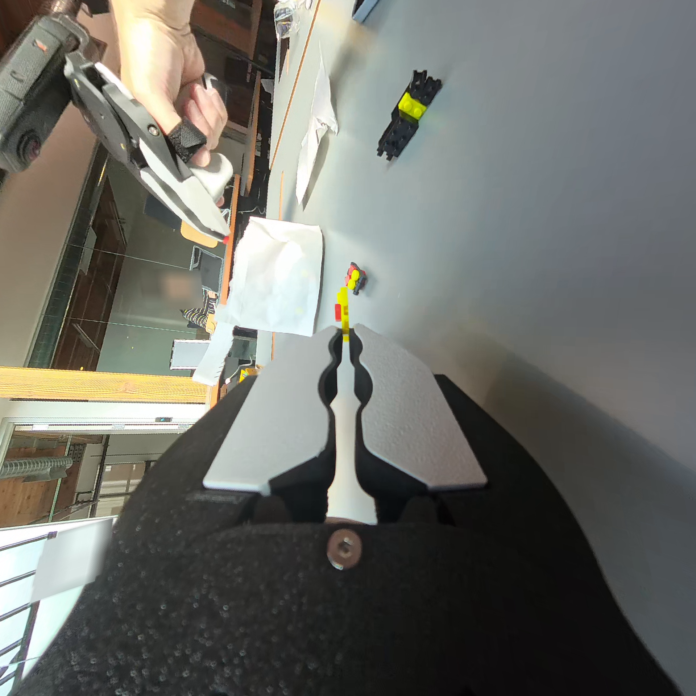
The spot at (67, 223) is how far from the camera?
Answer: 3439 mm
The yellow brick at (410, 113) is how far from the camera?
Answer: 182 mm
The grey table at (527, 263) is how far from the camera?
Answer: 111 mm
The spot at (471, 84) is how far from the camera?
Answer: 148 mm
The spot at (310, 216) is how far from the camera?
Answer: 388 mm
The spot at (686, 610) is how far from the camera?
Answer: 66 mm
